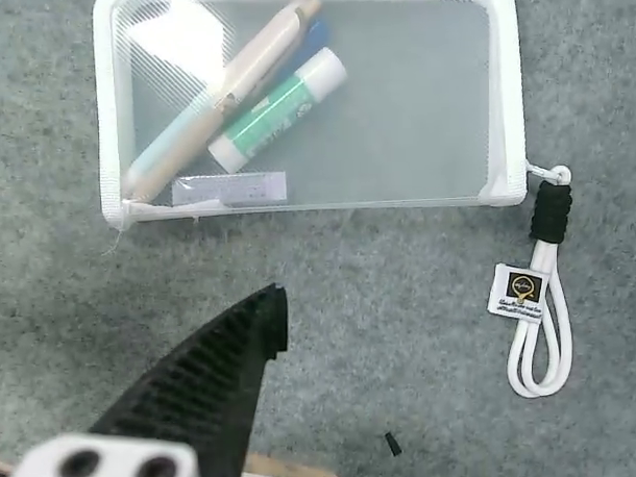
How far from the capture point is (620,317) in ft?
0.842

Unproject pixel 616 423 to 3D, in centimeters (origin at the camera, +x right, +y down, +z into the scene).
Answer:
(16.4, 10.2, 26.1)

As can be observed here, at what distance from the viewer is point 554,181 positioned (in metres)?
0.249

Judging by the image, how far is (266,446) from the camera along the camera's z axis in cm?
25.8

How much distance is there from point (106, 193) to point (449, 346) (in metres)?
0.192

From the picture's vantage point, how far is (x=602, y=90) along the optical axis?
9.71 inches

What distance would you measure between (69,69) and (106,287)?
11.5 centimetres

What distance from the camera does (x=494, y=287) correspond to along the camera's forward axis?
254 mm

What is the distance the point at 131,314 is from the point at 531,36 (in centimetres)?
25.4

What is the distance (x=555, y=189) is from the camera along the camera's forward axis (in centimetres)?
24.7

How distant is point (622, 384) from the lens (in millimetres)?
259

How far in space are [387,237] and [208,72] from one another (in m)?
0.126

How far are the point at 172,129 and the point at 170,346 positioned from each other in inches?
4.48

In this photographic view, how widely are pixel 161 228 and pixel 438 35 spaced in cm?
17.5

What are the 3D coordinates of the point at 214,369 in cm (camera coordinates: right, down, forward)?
(-2.2, 2.8, 10.1)

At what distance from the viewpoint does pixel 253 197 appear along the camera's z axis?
9.57 inches

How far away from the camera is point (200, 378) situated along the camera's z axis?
0.097 metres

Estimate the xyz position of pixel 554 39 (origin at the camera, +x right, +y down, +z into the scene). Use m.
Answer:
(0.122, -0.103, 0.244)
